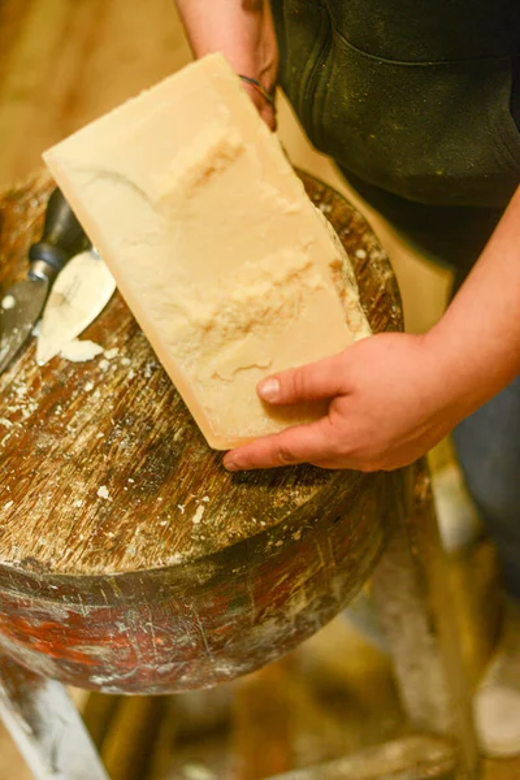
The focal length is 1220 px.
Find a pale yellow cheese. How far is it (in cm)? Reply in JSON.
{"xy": [212, 246], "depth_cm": 81.4}
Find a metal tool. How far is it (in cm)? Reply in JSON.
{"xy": [74, 303], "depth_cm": 96.6}
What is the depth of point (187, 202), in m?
0.801
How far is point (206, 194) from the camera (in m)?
0.803
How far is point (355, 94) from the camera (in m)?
0.895
